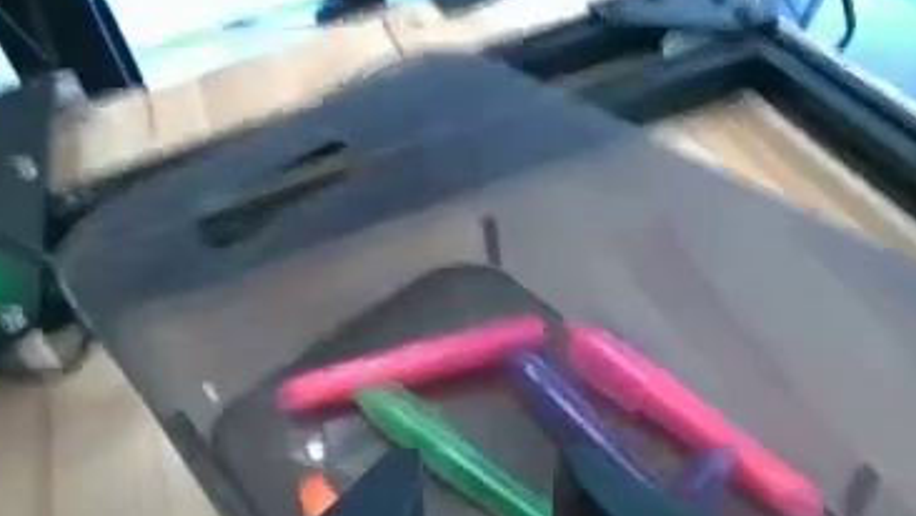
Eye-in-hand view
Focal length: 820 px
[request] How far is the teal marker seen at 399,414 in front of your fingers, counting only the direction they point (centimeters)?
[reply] 12.7 cm
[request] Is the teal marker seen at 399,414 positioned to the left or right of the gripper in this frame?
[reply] Left
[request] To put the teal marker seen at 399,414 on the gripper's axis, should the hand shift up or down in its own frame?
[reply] Down
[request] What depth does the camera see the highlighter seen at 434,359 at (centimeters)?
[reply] 25.6 cm
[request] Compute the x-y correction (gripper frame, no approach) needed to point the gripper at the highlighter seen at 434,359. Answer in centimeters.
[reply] Left 0.5 cm, down 4.0 cm
